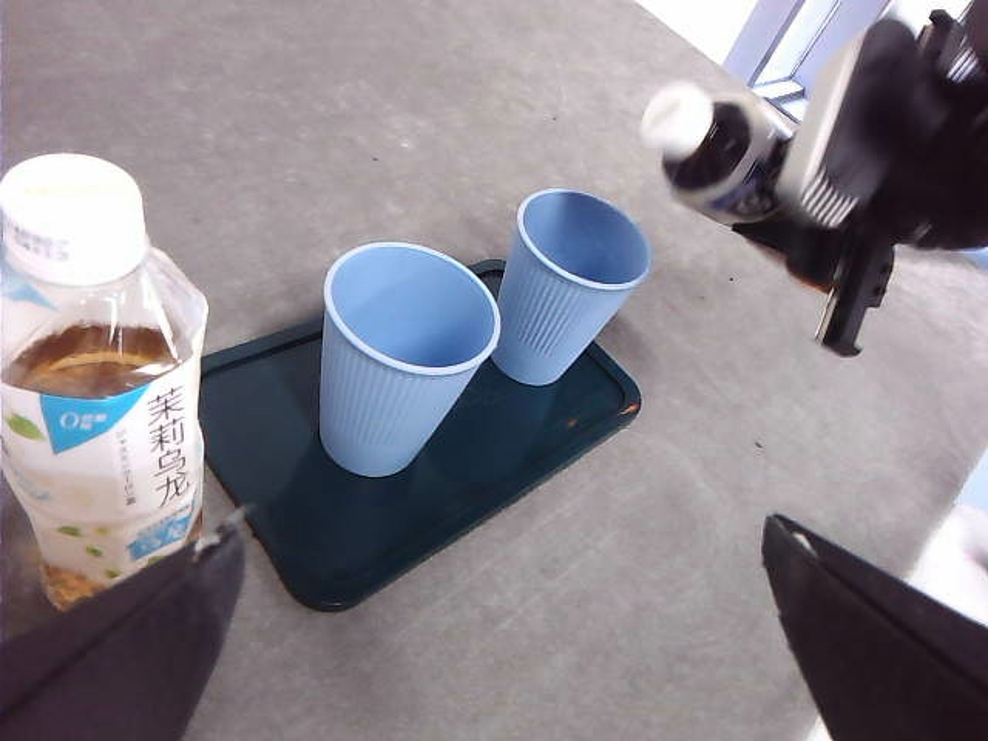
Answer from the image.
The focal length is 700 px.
left or right to line up w/ the bottle at (721, 147)? Tell me briefly. My answer: right.
Please say distance from gripper finger tip until the tray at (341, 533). Tell me briefly. roughly 250 mm
To aim at the bottle at (721, 147), must I shift up or down in what my camera sees? Answer in a sentence. Go up.
